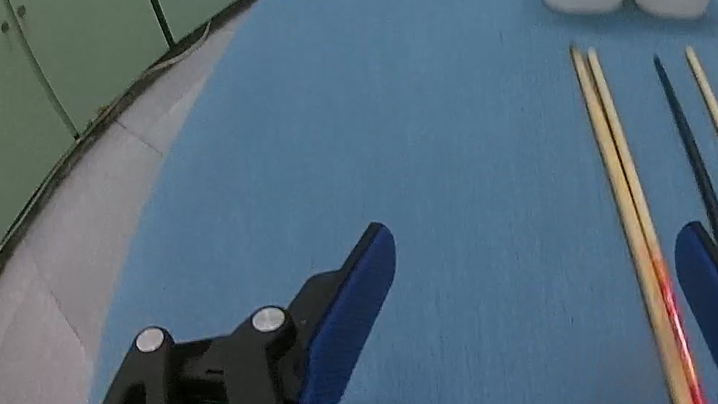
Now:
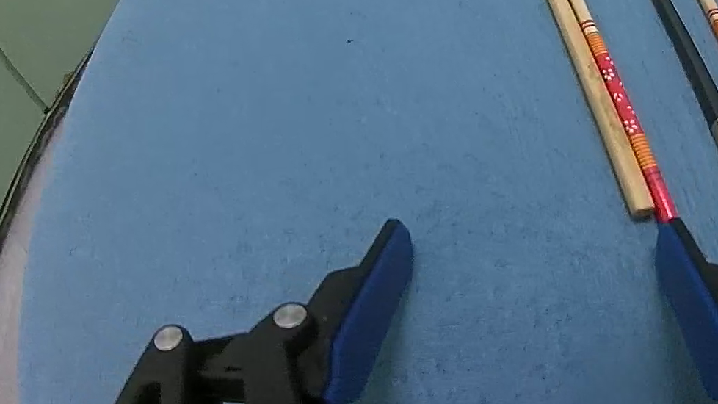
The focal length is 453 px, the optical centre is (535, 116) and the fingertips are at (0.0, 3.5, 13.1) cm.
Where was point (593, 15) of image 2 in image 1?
[657, 228]
